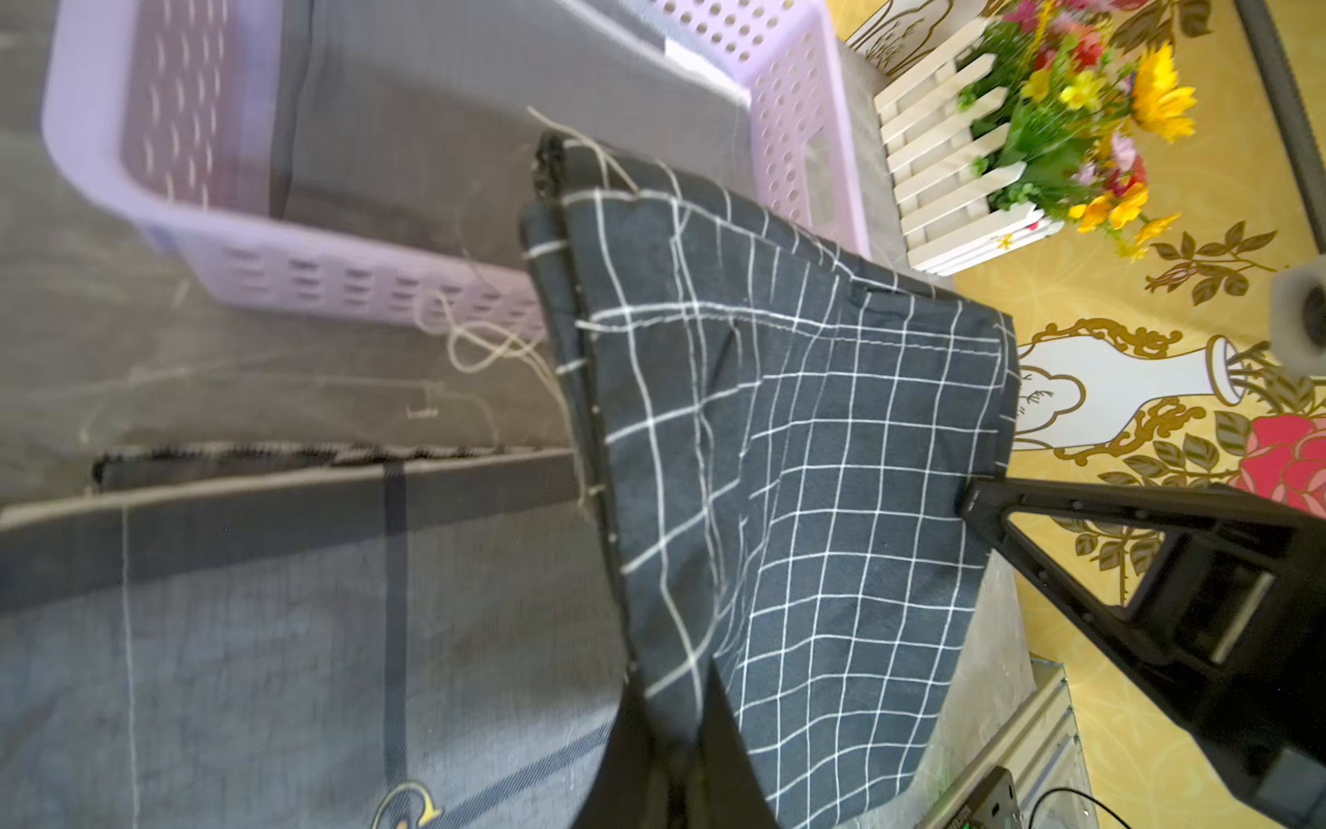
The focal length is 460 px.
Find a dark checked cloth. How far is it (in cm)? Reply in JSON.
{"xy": [794, 392], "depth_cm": 15.2}
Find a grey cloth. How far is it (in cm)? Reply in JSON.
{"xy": [416, 130], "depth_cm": 22.1}
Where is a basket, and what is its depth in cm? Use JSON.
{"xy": [159, 119], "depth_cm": 12.6}
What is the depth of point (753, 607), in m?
0.153
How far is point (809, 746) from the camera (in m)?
0.180
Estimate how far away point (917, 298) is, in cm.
17.2
